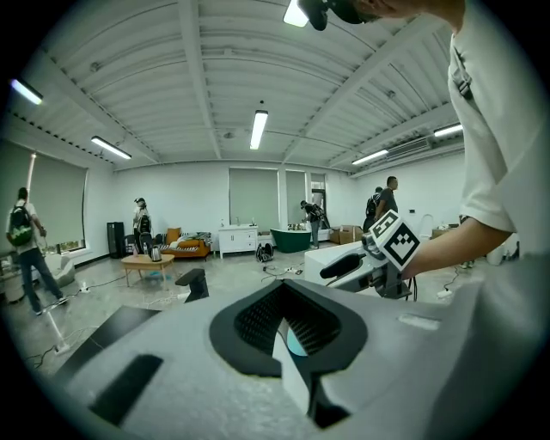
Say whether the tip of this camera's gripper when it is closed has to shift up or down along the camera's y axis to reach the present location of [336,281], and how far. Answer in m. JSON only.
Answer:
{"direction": "down", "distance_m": 0.068}

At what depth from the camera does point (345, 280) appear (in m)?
0.211

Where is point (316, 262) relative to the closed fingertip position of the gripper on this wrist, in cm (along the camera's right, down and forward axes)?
(42.8, 45.9, 131.0)

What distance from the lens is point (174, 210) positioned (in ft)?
10.346

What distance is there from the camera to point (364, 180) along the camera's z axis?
4.357 meters

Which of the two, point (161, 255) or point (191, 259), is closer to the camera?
point (161, 255)

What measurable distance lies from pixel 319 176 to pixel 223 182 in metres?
3.274

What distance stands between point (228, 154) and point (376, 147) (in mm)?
4239

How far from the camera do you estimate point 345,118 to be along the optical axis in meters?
1.996

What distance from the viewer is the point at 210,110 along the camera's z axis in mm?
1611

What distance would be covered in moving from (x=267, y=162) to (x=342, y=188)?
2.963 meters

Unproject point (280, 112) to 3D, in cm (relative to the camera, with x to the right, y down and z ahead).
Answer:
(3.2, -190.0, 194.4)

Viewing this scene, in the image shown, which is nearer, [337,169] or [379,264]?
[379,264]

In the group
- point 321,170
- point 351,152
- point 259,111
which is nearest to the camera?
point 259,111

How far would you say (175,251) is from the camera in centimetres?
254.2

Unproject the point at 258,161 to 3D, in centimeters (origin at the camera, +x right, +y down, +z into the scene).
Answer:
(-64.6, -177.2, 387.2)

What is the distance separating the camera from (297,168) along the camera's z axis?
422.0cm

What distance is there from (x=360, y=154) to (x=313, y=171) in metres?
1.672

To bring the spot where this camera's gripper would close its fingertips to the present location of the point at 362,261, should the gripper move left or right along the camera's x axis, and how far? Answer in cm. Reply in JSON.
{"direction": "right", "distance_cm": 15.6}

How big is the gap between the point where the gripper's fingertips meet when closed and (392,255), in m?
0.182

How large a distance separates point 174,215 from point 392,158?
21.434 feet

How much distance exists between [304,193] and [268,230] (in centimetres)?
174.9

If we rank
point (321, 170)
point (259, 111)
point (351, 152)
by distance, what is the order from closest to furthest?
point (259, 111), point (351, 152), point (321, 170)

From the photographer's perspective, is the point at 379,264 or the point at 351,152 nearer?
the point at 379,264

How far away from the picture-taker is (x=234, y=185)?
3727mm

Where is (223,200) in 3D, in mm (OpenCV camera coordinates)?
(-1611, -514, 3624)

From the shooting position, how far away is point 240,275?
220.6 centimetres
